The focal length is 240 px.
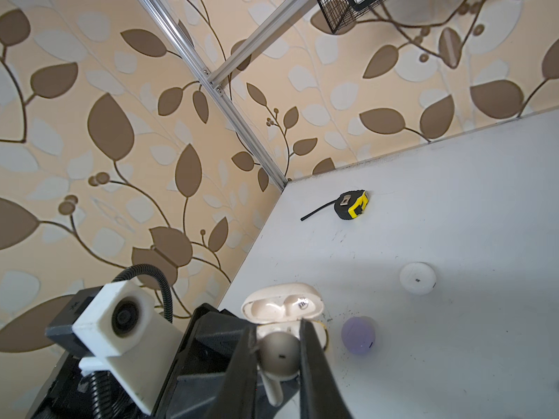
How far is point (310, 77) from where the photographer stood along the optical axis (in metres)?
0.628

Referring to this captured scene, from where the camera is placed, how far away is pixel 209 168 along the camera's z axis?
751 mm

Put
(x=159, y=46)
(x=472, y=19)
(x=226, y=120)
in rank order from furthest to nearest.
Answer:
(x=226, y=120)
(x=159, y=46)
(x=472, y=19)

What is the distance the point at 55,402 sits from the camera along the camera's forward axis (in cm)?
18.8

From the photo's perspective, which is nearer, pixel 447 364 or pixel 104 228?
pixel 447 364

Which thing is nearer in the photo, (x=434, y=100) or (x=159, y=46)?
(x=434, y=100)

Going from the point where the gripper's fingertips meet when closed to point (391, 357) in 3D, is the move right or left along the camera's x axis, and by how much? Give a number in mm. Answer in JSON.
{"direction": "right", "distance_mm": 157}

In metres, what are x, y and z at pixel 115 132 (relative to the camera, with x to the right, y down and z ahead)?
(-0.409, -0.180, 0.570)

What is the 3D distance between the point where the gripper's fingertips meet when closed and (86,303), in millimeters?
133

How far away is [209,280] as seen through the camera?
2.338 ft

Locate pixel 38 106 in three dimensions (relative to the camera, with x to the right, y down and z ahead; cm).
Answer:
(-50.3, -20.0, 47.3)

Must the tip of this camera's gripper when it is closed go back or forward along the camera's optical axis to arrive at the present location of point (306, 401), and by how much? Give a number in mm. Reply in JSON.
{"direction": "back", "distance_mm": 27}

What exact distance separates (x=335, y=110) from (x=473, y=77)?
11.68 inches

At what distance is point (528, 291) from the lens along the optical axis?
29.4 centimetres

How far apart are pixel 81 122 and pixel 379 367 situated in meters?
0.734

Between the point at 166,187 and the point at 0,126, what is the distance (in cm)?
32.0

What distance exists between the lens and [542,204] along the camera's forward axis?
1.142ft

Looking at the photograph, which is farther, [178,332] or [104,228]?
[104,228]

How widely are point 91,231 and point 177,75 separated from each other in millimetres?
482

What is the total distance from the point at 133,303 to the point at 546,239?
18.79 inches

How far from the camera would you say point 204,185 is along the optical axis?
732 mm

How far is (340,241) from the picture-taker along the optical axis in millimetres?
541

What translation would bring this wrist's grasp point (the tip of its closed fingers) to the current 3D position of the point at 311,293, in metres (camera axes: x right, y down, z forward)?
(0.018, -0.010, 0.020)

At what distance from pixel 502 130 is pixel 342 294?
0.441m

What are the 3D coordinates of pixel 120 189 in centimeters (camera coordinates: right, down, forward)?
(-39.1, -4.7, 56.5)

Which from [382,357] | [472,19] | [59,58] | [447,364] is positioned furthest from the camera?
[59,58]

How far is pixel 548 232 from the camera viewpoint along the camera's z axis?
0.321 m
